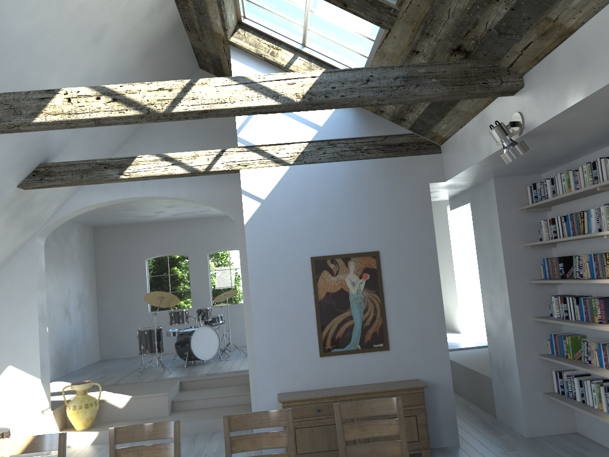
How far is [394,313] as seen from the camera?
18.3ft

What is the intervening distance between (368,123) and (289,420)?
3425mm

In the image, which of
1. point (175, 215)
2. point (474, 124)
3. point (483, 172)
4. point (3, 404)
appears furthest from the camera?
point (175, 215)

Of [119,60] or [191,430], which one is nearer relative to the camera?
[119,60]

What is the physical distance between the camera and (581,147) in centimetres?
459

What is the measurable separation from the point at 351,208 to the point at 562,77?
2.70m

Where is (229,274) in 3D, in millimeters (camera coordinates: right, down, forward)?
(-1702, 1037, 12024)

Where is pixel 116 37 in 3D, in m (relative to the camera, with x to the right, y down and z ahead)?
(-1.79, -1.82, 5.03)

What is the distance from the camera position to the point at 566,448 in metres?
5.10

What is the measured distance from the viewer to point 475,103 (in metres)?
4.56

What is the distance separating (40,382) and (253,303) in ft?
10.3

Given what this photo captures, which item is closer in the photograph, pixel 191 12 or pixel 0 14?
pixel 0 14

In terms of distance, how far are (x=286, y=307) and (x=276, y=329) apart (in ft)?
0.81

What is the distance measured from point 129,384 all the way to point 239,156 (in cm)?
459

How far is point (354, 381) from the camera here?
5496 mm

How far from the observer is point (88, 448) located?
21.7 ft

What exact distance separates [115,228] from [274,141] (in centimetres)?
740

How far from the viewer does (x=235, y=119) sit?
23.0ft

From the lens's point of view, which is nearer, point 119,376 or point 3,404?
point 3,404

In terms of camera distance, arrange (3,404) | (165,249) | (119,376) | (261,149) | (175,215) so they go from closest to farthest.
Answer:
(261,149)
(3,404)
(119,376)
(175,215)
(165,249)

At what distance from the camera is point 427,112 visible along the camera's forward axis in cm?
516

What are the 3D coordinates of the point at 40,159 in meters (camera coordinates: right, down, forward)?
(-2.77, -0.73, 5.53)

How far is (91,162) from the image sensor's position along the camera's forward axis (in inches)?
221
